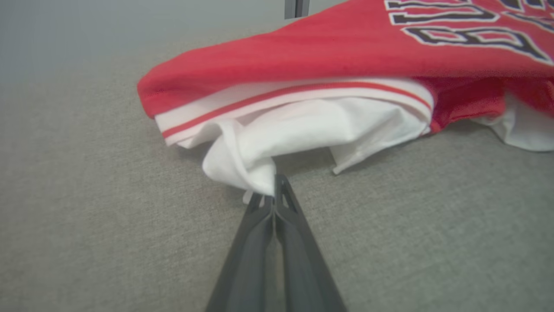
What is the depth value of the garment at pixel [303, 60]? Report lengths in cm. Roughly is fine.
About 10 cm from the camera.

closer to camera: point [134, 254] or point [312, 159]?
That's point [134, 254].

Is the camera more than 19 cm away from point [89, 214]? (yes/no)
no

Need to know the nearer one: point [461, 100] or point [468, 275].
point [468, 275]

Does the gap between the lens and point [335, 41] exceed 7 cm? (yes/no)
yes

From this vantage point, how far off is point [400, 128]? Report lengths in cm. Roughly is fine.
It's about 10 cm away.

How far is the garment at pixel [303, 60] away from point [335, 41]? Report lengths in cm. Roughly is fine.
I get 3 cm.

